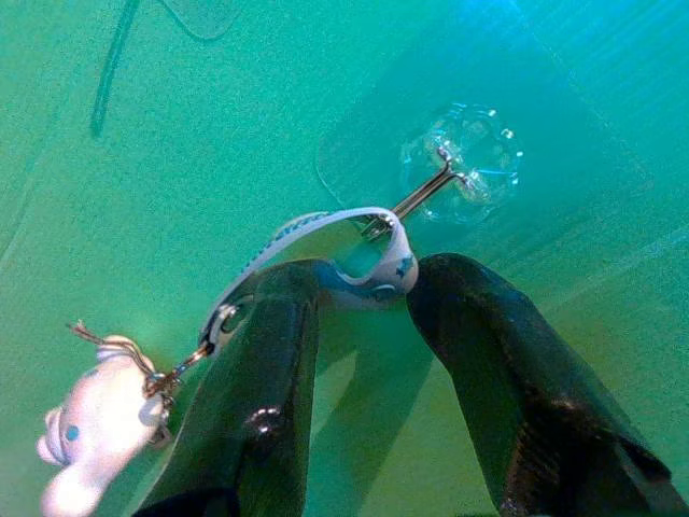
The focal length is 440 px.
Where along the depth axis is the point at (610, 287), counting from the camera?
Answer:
92 millimeters
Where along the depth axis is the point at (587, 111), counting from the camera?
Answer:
87 millimeters
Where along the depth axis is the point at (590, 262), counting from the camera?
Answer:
92 millimeters
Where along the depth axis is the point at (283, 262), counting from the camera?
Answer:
112 millimeters
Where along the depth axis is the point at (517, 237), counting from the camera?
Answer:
95 millimeters
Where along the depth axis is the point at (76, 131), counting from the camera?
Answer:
134 millimeters
